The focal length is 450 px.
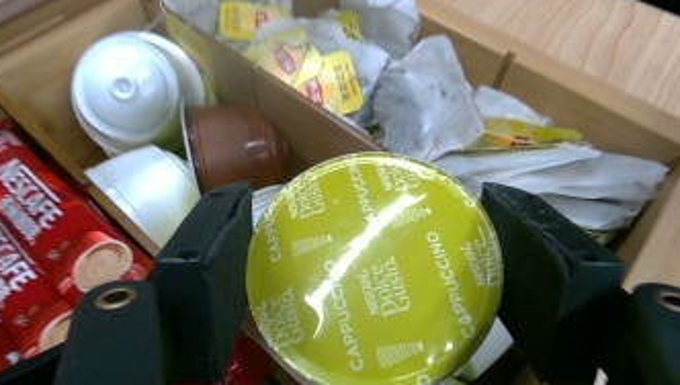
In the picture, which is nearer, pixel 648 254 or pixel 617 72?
pixel 648 254

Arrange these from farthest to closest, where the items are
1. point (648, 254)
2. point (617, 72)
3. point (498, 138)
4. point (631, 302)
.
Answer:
point (617, 72), point (498, 138), point (648, 254), point (631, 302)

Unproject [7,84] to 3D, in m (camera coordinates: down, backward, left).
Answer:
(-0.040, -0.160, 0.125)

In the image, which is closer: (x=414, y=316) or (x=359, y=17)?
(x=414, y=316)

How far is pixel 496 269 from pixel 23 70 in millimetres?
180

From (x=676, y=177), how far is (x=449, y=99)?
75mm

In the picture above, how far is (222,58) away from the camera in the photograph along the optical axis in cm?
17.3

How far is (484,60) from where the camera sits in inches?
6.90

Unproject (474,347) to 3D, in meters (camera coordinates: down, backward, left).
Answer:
(0.025, -0.073, -0.022)

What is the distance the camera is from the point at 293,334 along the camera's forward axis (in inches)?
2.92

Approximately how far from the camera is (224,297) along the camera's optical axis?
7.4 centimetres

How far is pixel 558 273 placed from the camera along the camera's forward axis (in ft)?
0.231

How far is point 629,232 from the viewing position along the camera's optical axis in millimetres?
145

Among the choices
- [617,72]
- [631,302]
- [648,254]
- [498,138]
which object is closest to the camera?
[631,302]

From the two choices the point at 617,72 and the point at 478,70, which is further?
the point at 617,72

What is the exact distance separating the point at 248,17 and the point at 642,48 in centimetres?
25.1

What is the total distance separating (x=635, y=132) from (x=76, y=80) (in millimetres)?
197

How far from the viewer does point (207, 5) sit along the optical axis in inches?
7.82

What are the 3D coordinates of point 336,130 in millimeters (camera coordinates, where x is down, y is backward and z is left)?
(-21, -151, 1)

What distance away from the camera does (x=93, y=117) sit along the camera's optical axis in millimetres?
158

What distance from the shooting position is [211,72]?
181 mm

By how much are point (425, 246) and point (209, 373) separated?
0.137 ft

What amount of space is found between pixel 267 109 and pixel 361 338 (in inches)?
4.62
